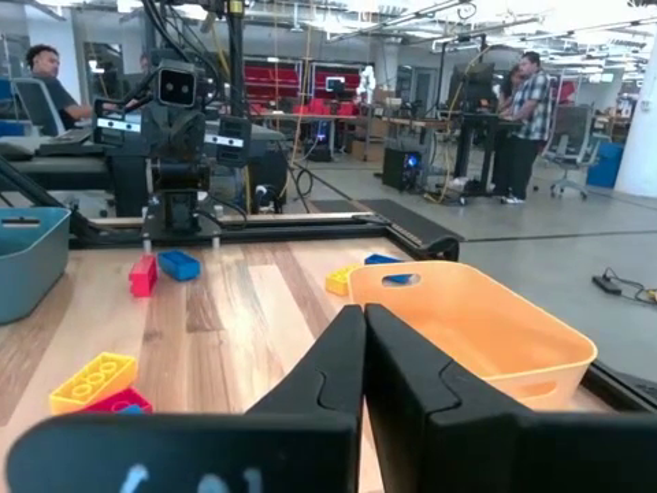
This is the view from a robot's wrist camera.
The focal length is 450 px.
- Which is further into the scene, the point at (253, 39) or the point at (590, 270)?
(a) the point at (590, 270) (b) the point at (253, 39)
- b
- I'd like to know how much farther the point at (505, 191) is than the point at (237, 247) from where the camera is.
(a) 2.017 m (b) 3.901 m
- b
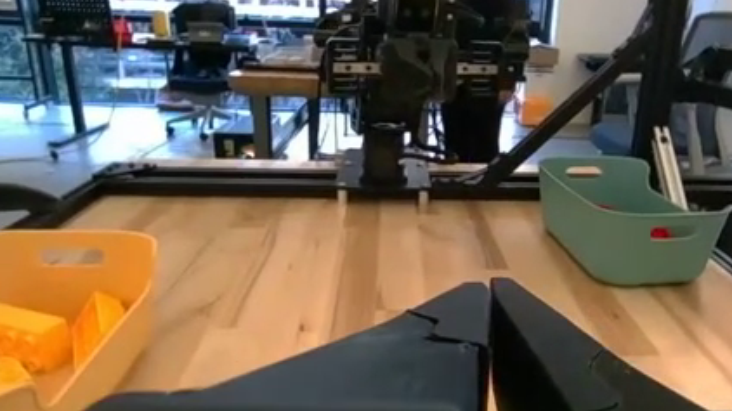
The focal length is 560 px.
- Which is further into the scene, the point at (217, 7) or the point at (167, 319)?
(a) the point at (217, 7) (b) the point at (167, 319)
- a
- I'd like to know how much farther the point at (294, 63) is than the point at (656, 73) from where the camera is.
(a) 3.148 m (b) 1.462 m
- b
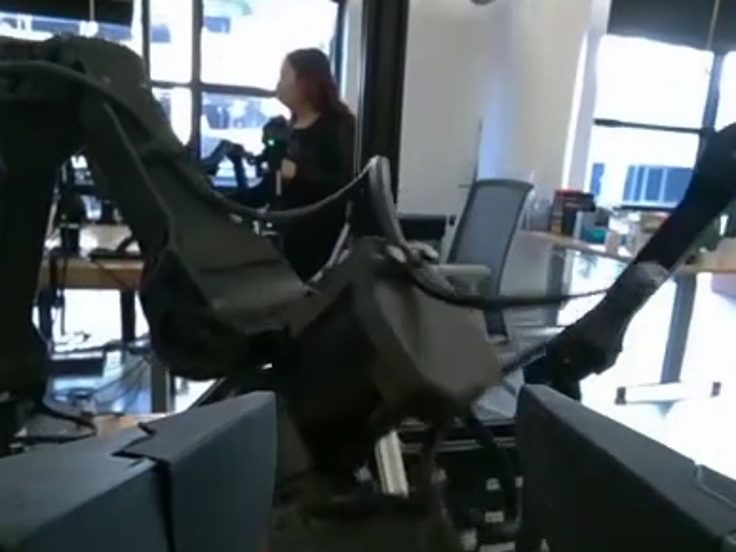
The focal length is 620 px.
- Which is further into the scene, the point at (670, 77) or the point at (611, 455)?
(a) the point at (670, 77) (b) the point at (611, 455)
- a
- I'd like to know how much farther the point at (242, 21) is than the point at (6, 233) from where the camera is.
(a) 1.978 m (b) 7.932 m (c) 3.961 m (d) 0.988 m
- c
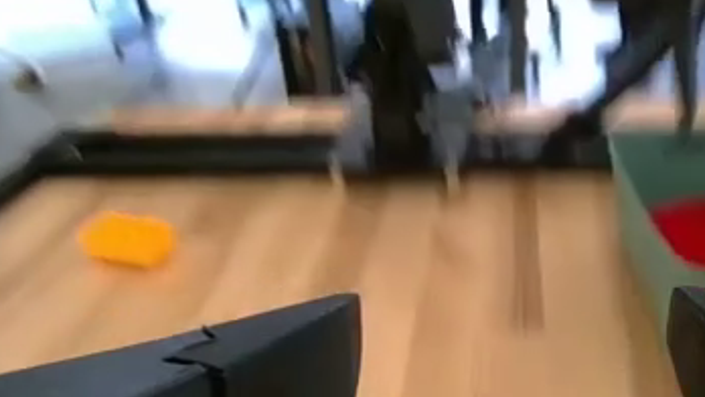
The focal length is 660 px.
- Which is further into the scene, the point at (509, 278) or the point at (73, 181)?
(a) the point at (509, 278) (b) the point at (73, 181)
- b
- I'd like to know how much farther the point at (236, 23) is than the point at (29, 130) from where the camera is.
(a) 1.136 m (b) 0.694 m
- a
